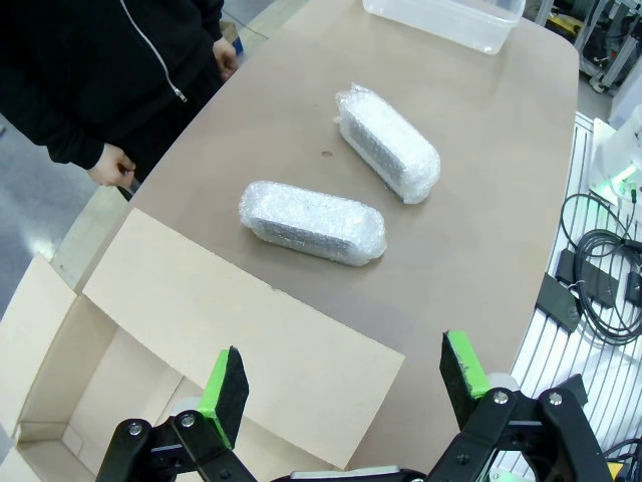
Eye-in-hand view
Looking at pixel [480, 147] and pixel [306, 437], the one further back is pixel [480, 147].
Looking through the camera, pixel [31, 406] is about 32.2 centimeters away.
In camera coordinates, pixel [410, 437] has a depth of 38.3 centimeters.
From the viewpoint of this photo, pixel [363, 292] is 44.9 centimeters away.
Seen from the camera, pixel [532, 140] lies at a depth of 51.4 centimeters.
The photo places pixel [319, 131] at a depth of 53.9 centimeters.
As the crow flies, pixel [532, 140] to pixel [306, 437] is 54.7 centimeters.
